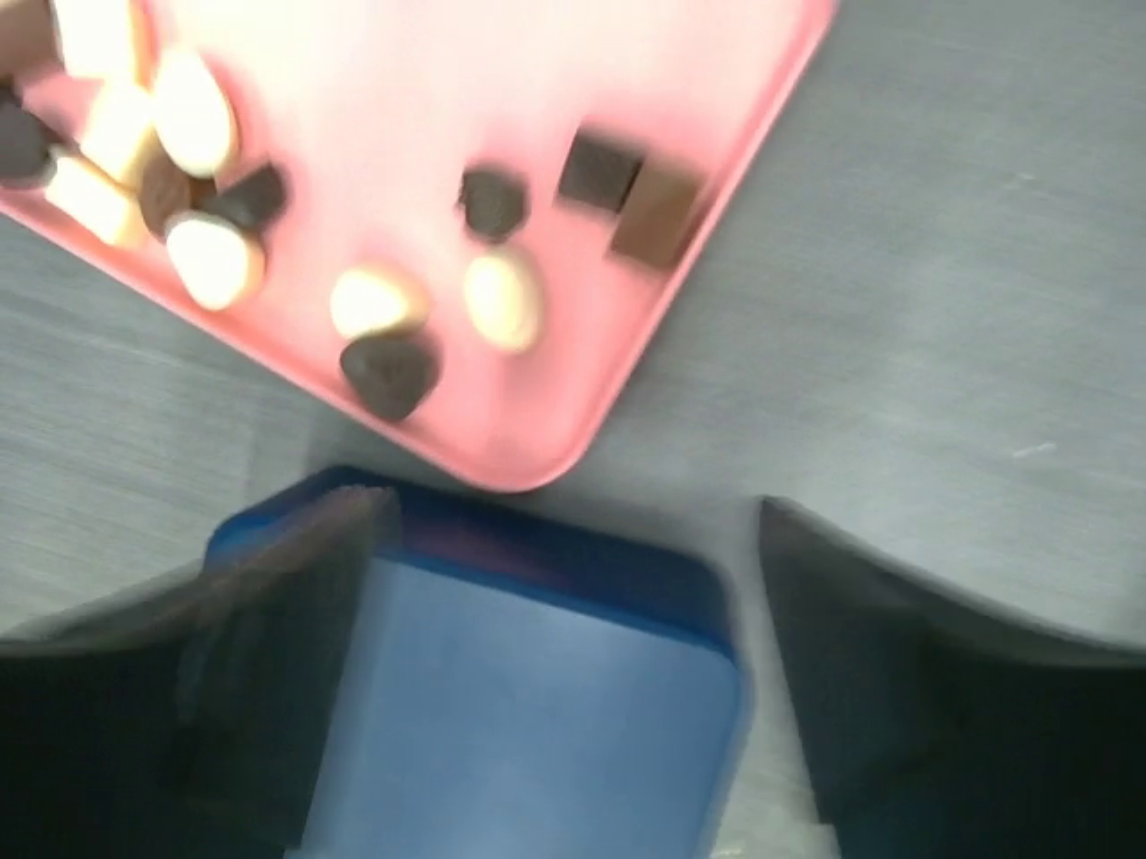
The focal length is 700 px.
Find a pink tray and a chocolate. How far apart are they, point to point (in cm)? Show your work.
Pink tray: pixel (371, 97), depth ≈ 25.4 cm
Chocolate: pixel (391, 371), depth ≈ 25.4 cm
Gap across the image ≈ 10.0 cm
Depth gap = 25.4 − 25.4 = 0.0 cm
Total distance = √(gap across the image² + depth gap²) = √(10.0² + 0.0²) = 10.0 cm
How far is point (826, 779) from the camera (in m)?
0.099
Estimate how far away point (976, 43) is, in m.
0.225
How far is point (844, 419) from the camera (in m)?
0.254
